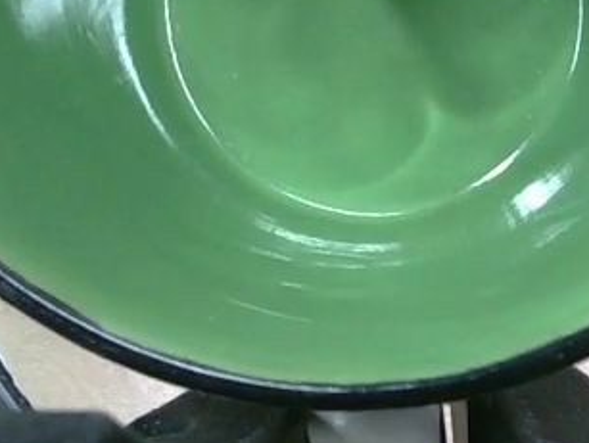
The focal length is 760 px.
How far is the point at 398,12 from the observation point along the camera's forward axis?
0.159 metres

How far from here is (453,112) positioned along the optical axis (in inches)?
6.15

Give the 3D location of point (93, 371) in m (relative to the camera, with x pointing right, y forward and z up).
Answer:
(-0.050, 0.198, -0.037)

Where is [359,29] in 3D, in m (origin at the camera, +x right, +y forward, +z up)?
(0.014, 0.160, 0.041)

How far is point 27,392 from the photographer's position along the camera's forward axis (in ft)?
0.659

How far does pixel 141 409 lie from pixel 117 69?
100mm

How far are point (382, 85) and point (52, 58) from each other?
0.237ft

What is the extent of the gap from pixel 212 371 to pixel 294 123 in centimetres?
8.9

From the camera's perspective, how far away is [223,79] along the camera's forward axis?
15.3 cm

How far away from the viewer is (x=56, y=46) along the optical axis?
112 mm

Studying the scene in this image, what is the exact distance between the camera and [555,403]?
79 mm

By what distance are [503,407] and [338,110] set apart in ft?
0.303

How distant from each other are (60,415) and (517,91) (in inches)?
5.17

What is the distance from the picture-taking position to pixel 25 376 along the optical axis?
20.1 cm

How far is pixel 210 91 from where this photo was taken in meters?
0.151

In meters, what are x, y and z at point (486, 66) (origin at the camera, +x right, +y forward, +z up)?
(0.040, 0.153, 0.033)

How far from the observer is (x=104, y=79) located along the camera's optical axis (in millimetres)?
122
